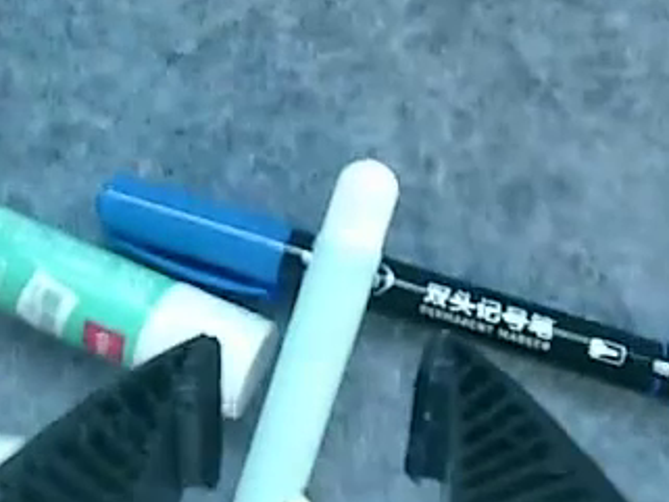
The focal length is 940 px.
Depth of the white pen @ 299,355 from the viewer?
Around 17.1 cm
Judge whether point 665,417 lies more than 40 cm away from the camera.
No
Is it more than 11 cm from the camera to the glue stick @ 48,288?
Yes
